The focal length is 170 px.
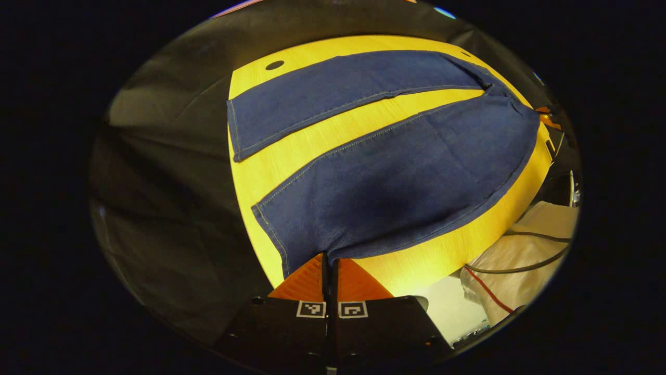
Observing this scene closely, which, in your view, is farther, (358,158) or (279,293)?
(358,158)

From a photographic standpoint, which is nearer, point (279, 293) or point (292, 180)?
point (279, 293)

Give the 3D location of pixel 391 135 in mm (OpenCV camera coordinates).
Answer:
(78, -84, 203)

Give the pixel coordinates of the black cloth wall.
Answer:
(155,208)

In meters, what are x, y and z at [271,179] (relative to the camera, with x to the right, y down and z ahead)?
(-0.082, -0.017, 0.213)

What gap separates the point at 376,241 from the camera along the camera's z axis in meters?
0.173

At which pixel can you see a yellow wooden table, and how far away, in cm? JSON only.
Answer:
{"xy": [270, 166], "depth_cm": 21.7}

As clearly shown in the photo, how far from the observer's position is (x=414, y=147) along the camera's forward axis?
0.196 meters

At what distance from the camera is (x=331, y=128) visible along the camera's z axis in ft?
0.716

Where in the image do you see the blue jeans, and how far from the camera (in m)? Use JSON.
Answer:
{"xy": [395, 177], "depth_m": 0.193}

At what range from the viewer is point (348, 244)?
178 millimetres

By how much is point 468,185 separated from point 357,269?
7.69 inches

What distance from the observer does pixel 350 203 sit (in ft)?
0.640

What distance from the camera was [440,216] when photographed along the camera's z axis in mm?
169

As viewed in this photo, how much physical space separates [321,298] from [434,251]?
165 mm

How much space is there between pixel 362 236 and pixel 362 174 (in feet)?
0.273

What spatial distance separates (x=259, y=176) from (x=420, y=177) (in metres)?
0.214

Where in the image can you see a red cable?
[495, 299]

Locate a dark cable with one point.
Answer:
[515,270]

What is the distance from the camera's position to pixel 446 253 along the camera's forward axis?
165 mm

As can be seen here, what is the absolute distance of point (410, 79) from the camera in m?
0.232
